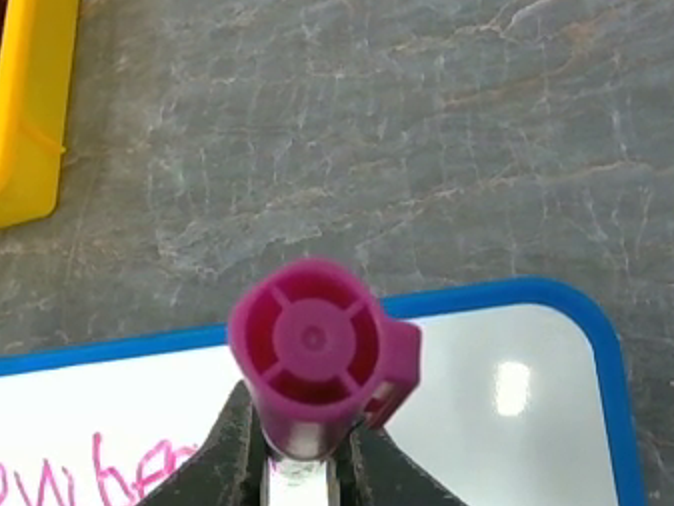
Q1. How far from the camera would you say point (345, 367) is (centimeters)?
A1. Looks like 8.1 centimeters.

Q2. Is the gap between the camera and point (585, 129) smaller than 20 centimeters?
A2. No

Q3. distance camera point (389, 245)
In centimeters, please.
A3. Its depth is about 36.9 centimeters.

Q4. Does point (425, 433) lie farther from the camera than point (479, 223)?
A4. No

Q5. Depth estimate for point (577, 463), please. In centimeters, please.
A5. I'd say 18.7 centimeters.

Q6. Can you tell if point (257, 349) is more than 5 centimeters away from the camera?
A6. Yes

Q7. Estimate, in the real 3D scene, the distance from point (585, 129) to point (479, 223). In centimeters, please.
A7. Estimated: 6.1 centimeters.

Q8. Based on this photo, what's the distance between point (257, 349) and point (389, 245) (centimeters)?
A8. It's about 29.0 centimeters.

